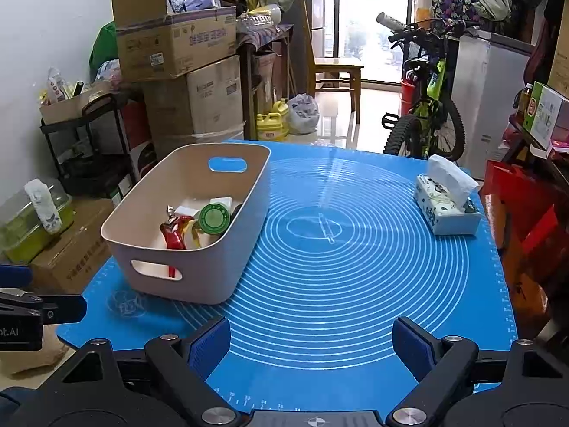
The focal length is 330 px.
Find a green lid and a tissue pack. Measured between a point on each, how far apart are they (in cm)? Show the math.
Green lid: at (213, 219), depth ~ 47.4 cm
Tissue pack: at (444, 218), depth ~ 53.4 cm
Gap in the image plane ~ 37.9 cm
Depth gap = 53.4 - 47.4 = 6.0 cm
Distance = sqrt(gap in the image plane**2 + depth gap**2) = sqrt(37.9**2 + 6.0**2) = 38.4 cm
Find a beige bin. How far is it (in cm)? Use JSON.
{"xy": [208, 274], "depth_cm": 38.7}
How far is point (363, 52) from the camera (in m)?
2.870
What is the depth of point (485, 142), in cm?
148.2
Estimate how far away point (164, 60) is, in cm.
87.0
